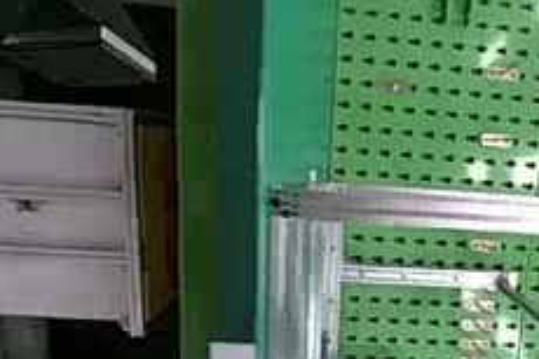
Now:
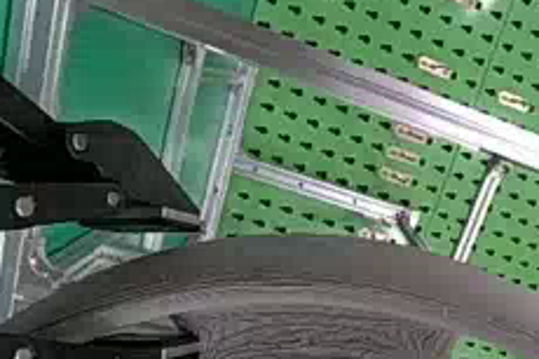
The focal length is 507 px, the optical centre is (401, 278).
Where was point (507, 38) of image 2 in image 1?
out of view
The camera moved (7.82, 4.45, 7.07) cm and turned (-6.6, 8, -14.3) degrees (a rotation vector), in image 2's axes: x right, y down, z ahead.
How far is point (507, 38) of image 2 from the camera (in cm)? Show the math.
Same point in image 1: out of view, so can't triangulate
Estimated depth ≈ 110.8 cm
